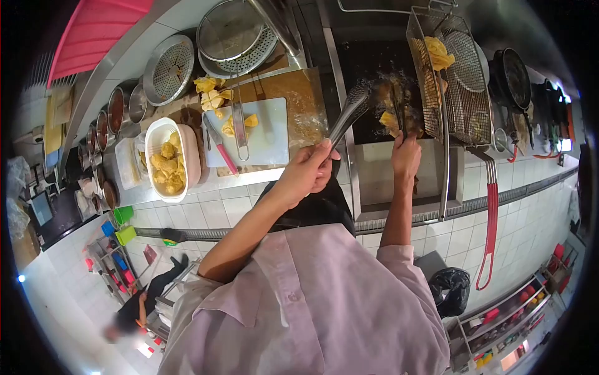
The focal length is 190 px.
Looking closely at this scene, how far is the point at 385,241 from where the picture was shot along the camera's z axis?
1.400 feet

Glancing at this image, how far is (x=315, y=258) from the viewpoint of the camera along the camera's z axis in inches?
11.07

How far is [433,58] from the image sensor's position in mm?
319

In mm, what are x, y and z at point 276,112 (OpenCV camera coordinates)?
(-66, -211, 508)

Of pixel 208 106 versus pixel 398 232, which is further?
pixel 208 106

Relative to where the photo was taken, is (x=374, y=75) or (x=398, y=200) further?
(x=374, y=75)

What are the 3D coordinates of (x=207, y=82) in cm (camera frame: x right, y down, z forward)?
(-28.1, -31.8, 47.3)

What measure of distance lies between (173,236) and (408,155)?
236.8 centimetres

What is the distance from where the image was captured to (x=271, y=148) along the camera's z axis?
550 millimetres

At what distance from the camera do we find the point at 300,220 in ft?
1.542

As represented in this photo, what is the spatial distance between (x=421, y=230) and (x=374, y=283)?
149.4 cm

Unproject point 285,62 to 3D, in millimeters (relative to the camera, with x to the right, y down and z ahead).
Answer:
(-42, -358, 463)

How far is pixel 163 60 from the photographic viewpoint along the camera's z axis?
1.472 feet

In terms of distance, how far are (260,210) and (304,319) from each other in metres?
0.178

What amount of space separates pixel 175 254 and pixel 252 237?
2.291m

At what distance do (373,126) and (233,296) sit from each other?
0.610 metres

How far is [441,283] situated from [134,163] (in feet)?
6.450

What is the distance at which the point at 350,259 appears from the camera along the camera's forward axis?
306 mm

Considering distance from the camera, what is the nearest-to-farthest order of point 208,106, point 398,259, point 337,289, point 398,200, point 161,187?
point 337,289 → point 398,259 → point 398,200 → point 208,106 → point 161,187

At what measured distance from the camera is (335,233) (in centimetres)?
34.5

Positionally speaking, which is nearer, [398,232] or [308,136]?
[398,232]

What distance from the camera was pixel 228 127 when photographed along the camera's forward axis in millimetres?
494

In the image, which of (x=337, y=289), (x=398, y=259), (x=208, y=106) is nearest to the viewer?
(x=337, y=289)
